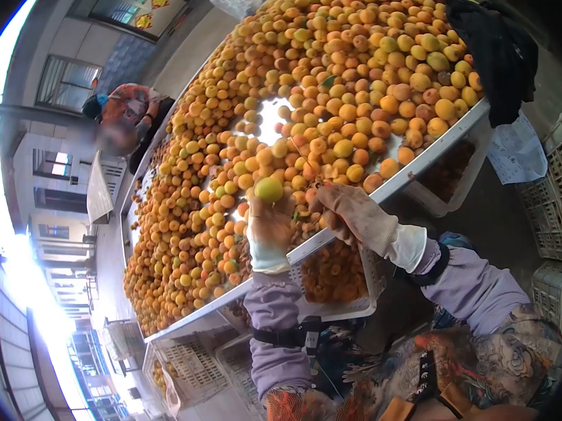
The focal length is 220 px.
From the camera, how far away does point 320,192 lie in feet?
0.903

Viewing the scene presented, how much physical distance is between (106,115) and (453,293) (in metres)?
1.625

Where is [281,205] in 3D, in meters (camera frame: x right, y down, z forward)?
(0.001, -0.009, 0.398)

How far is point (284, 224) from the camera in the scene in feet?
1.273

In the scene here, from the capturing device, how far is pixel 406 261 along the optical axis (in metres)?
0.243

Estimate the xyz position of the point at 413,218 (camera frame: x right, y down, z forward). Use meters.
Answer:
(0.470, 0.025, 0.663)

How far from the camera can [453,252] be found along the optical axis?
22.3 centimetres

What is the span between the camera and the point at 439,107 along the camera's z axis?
0.976ft

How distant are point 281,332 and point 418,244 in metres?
0.247

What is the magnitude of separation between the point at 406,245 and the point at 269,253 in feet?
0.691

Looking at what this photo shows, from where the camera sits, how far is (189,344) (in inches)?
33.74

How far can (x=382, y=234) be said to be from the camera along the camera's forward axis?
0.786 ft

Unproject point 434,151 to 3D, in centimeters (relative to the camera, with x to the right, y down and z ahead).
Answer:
(27.7, -10.8, 30.7)

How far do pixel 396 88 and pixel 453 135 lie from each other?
0.154m

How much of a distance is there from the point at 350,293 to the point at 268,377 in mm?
485

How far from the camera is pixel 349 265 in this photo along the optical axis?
69.6 cm

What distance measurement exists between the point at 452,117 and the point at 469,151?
0.451 m

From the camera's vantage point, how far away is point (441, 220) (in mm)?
622
